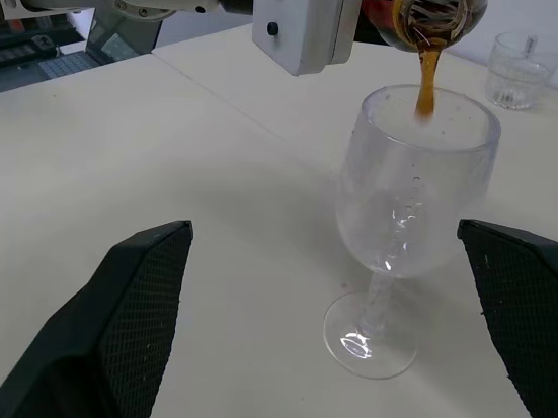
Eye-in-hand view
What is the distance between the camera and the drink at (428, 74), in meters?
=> Close to 0.17 m.
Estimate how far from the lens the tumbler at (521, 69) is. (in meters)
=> About 0.52 m.
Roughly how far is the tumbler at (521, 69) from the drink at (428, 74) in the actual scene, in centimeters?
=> Close to 44 cm.
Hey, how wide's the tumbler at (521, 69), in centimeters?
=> The tumbler at (521, 69): about 8 cm.
